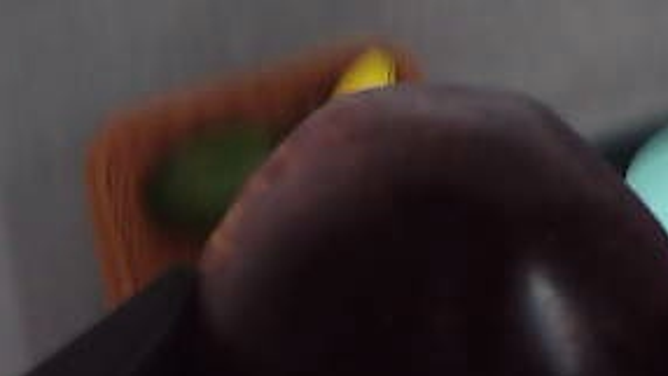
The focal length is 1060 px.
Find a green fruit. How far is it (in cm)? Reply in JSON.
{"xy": [192, 185], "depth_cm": 58.7}
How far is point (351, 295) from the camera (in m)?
0.095
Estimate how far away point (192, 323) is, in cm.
11.2
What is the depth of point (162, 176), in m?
0.596
